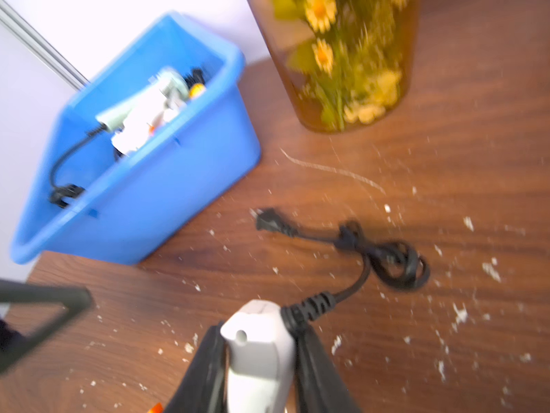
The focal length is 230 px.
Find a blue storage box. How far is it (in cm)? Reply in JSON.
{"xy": [146, 192], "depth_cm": 26.1}
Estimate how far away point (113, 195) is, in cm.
24.1
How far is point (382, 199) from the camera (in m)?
0.23
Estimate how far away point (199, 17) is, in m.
0.45
